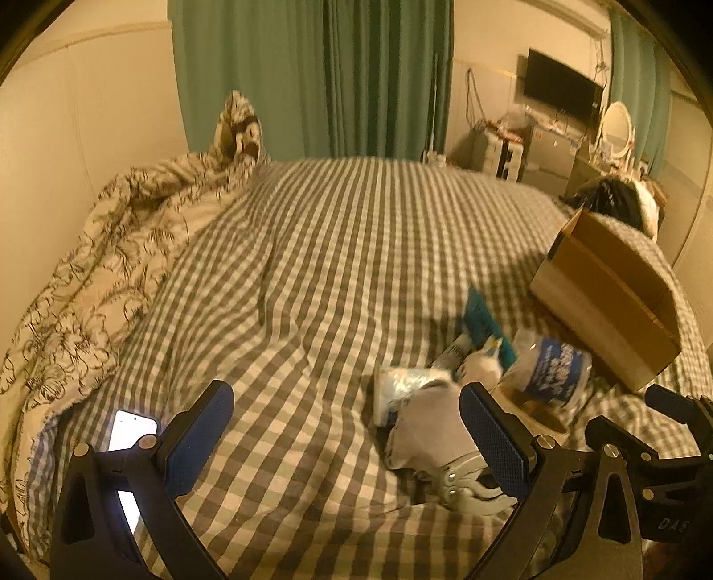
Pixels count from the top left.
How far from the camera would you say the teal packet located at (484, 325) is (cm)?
about 24.7 cm
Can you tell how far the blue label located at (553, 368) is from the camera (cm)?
about 19.1 cm
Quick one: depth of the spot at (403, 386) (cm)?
about 22.3 cm
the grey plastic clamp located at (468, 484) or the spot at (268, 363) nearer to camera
the grey plastic clamp located at (468, 484)
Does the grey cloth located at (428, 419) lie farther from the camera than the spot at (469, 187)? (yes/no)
no
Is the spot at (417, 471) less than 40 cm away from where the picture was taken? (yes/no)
yes
